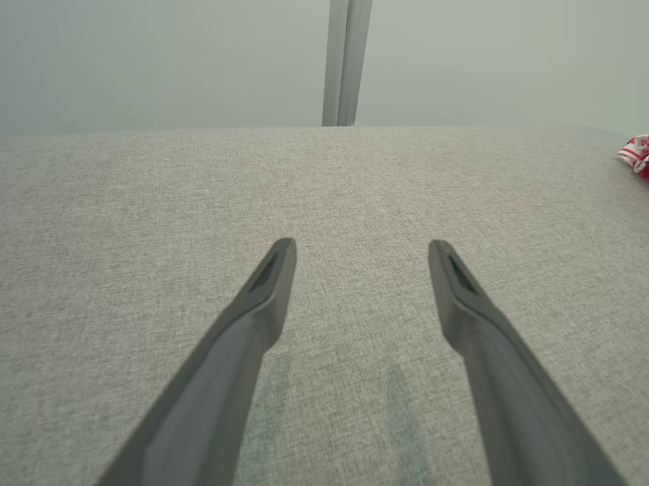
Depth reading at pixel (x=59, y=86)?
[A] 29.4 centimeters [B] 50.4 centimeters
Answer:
B
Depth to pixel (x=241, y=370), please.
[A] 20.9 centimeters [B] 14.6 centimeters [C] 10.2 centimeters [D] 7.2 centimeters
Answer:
D
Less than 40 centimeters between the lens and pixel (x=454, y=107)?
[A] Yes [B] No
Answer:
B
